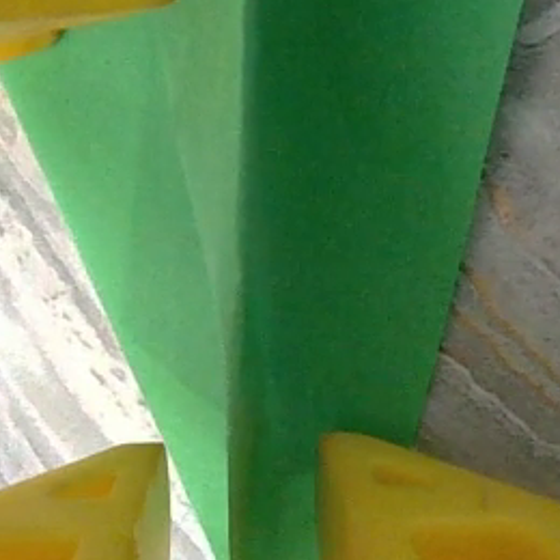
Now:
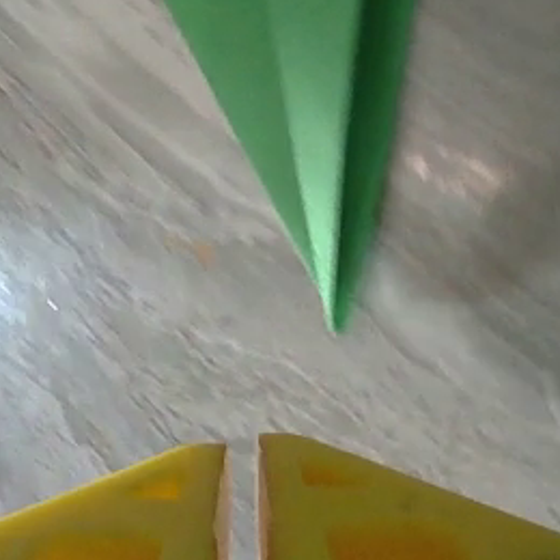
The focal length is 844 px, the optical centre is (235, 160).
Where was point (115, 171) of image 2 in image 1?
hidden
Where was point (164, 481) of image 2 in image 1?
on the gripper
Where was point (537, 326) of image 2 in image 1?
out of view
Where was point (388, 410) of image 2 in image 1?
out of view
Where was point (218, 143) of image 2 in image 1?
hidden
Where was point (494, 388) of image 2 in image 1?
out of view
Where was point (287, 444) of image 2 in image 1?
on the gripper
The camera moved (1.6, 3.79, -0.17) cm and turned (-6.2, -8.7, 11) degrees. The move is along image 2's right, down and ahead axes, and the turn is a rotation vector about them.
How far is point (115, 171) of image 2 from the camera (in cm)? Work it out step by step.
Match in image 1: hidden, so can't triangulate
Depth by eye ≈ 14.2 cm
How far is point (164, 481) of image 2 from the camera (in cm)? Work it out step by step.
Match in image 1: it moves with the camera, so can't triangulate
Depth by eye ≈ 8.0 cm
